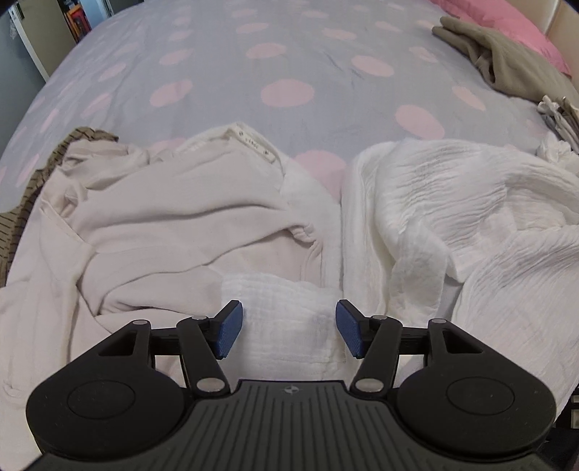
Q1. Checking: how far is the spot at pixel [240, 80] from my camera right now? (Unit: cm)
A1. roughly 34.3 centimeters

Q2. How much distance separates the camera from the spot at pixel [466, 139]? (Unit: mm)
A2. roughly 302 millimeters

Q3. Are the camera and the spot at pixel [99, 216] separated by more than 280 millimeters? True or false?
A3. false

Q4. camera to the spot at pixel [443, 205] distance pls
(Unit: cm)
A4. roughly 21.2 centimeters

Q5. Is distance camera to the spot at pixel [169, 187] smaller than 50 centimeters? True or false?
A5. true

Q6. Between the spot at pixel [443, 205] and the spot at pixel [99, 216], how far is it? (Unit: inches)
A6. roughly 12.0 inches

